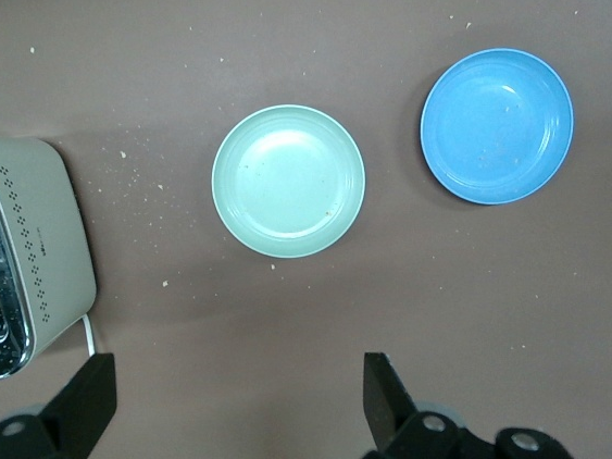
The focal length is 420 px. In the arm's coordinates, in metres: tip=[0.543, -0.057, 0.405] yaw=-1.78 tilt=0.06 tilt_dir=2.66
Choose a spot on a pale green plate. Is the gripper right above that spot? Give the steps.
Pale green plate: at (288, 182)
Going straight down, the gripper lands at: (265, 205)
Gap right in the image ≈ 0.031 m
Gap up in the image ≈ 0.030 m
Image right, in the arm's axes = (cos(yaw), sin(yaw)) = (cos(-1.78), sin(-1.78)) = (-0.208, -0.978)
Image up, in the arm's axes = (-sin(yaw), cos(yaw)) = (0.978, -0.208)
Move = gap right * image right + gap up * image up = 0.031 * (-0.208, -0.978) + 0.030 * (0.978, -0.208) = (0.023, -0.037) m
Target = tip + move = (0.543, -0.057) + (0.023, -0.037) = (0.566, -0.094) m
Distance to move = sqrt(0.023^2 + (-0.037)^2) = 0.044 m
Lined up (within 0.02 m)? 0.044 >= 0.02, so no
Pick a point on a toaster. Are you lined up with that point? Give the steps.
Toaster: at (42, 253)
Going straight down, the gripper lands at: (265, 205)
Gap right in the image ≈ -0.239 m
Gap up in the image ≈ -0.031 m
Image right, in the arm's axes = (cos(yaw), sin(yaw)) = (cos(-1.78), sin(-1.78)) = (-0.208, -0.978)
Image up, in the arm's axes = (-sin(yaw), cos(yaw)) = (0.978, -0.208)
Move = gap right * image right + gap up * image up = -0.239 * (-0.208, -0.978) + (-0.031) * (0.978, -0.208) = (0.019, 0.240) m
Target = tip + move = (0.543, -0.057) + (0.019, 0.240) = (0.562, 0.183) m
Distance to move = sqrt(0.019^2 + 0.240^2) = 0.241 m
Lined up (within 0.02 m)? 0.241 >= 0.02, so no
